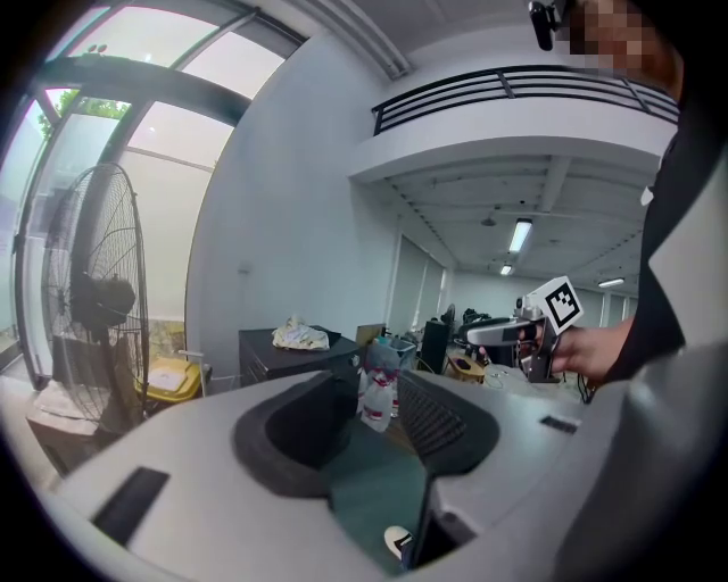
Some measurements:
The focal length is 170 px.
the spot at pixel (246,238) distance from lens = 1.04 meters.
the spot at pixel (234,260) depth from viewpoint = 1.01 meters.
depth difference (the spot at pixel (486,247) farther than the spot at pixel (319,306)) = 1.91 meters.
